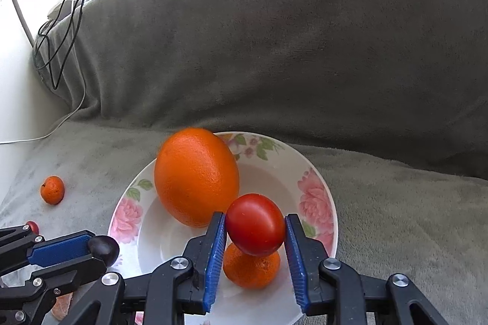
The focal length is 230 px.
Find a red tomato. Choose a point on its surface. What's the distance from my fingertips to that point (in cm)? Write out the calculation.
Where the fingertips would meet: at (254, 225), depth ≈ 12.9 cm
Red tomato: at (255, 228), depth ≈ 10.5 cm
Ahead = object depth - fingertip depth = 10.5 - 12.9 = -2.4 cm
Right of the fingertips ≈ 0.1 cm
Down from the fingertips ≈ -0.5 cm
Distance = sqrt(ahead^2 + right^2 + down^2) = sqrt((-2.4)^2 + 0.1^2 + (-0.5)^2) = 2.5 cm
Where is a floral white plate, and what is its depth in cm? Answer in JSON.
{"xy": [243, 318], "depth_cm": 12.1}
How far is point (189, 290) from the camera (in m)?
0.069
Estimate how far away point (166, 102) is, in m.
0.281
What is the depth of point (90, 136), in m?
0.308
